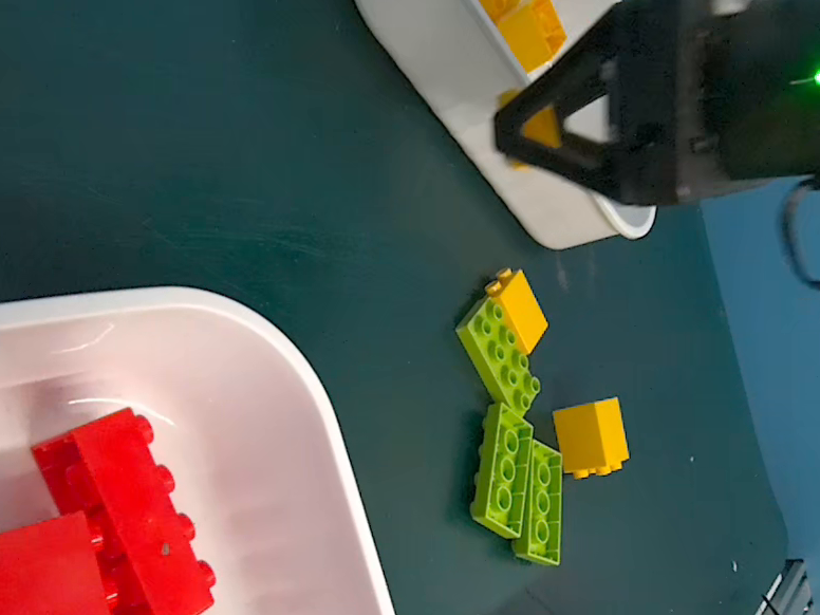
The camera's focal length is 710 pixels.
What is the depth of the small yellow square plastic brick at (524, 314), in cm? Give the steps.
Physical size ~ 4.4 cm
Edge pixels: (499, 275), (540, 339)
Apparent size = sqrt((540 - 499)**2 + (339 - 275)**2) = 76 px
Depth = focal length * physical size / apparent size = 710 * 4.4 / 76 = 41.1 cm
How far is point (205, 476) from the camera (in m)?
0.253
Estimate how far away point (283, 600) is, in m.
0.252
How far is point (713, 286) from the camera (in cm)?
71.6
